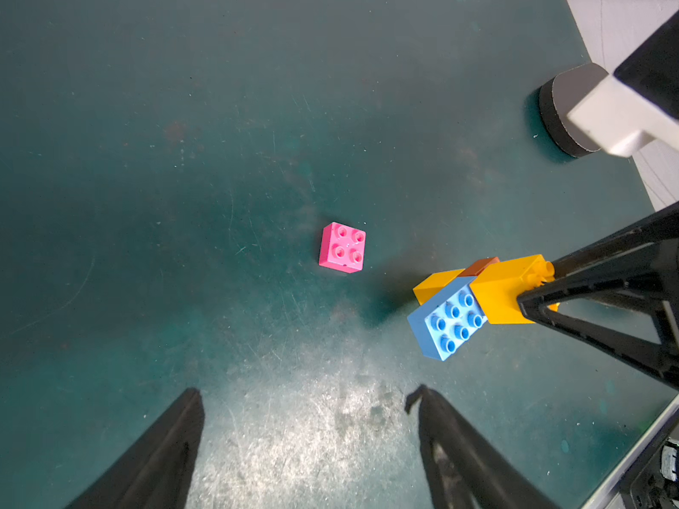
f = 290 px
Input: Suppose the yellow brick at column 506, row 279 leans over sideways onto the pink square studded plastic brick at column 340, row 253. Which side of the yellow brick at column 506, row 279 should be propped, right or left, camera's view?
1. left
2. right
Output: 1.
Input: As the camera sees it, on which side, right or left, is the blue brick at column 443, row 321 free to be touched without a sideways swipe also catching the pink square studded plastic brick at column 340, row 253?
1. right
2. left
Output: 1.
Input: Does dragging the yellow brick at column 506, row 279 rightward take it away from the middle of the image?
1. no
2. yes
Output: 2.
Input: If a spotlight crossed the photo starting at the right edge, would it light the blue brick at column 443, row 321 after or before lighting the centre?
1. before
2. after
Output: 1.
